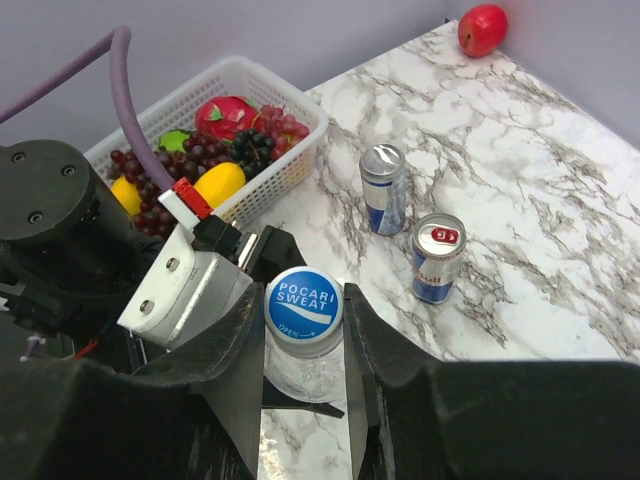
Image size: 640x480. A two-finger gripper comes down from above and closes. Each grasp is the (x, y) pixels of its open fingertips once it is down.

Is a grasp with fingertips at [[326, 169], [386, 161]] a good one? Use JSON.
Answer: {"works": false, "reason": "finger_hits_object"}

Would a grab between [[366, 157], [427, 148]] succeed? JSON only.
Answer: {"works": false, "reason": "slips"}

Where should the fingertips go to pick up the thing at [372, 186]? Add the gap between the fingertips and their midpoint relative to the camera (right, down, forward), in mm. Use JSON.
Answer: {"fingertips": [[353, 171], [413, 173]], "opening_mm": 71, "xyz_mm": [71, -82, 463]}

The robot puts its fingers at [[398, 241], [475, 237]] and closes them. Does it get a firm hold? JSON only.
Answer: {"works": true}

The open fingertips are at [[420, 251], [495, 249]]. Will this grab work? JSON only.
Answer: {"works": false, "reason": "finger_hits_object"}

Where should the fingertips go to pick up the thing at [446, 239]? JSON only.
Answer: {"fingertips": [[401, 244], [473, 254]]}

